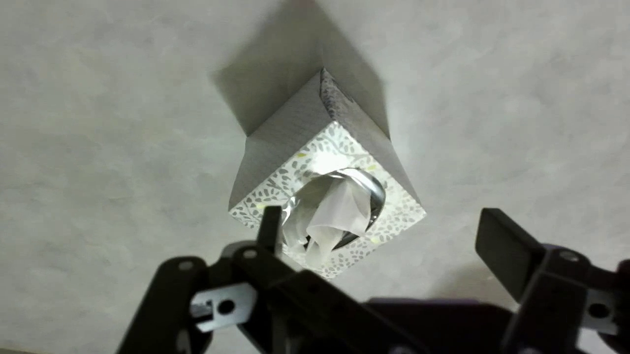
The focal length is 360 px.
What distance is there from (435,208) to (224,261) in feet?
1.19

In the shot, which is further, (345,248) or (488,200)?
(488,200)

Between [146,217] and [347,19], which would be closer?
[347,19]

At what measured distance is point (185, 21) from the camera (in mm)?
326

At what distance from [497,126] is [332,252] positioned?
23.2cm

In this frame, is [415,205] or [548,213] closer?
[415,205]

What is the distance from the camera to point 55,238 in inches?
17.81

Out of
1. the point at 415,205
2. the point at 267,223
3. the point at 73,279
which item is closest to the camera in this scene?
the point at 267,223

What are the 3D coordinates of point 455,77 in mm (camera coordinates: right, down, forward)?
(137, -100, 355)

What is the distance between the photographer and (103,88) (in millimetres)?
356

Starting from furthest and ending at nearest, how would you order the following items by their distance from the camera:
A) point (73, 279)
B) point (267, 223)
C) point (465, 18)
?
1. point (73, 279)
2. point (465, 18)
3. point (267, 223)

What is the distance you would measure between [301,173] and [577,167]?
345 mm

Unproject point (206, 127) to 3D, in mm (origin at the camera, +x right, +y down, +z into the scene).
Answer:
(-115, -54, 379)

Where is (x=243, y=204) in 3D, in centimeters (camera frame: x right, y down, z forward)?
(-5.4, 1.9, 27.1)

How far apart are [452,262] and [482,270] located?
4.7cm

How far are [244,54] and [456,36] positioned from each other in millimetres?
199

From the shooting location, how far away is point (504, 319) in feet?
0.29

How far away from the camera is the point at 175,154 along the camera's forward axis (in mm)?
394

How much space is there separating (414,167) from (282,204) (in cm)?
19.6

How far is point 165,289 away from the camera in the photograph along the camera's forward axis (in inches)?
3.81

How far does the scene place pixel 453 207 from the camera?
1.435ft

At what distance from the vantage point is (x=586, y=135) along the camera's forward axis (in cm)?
39.0

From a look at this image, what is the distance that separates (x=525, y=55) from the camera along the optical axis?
34.5 centimetres
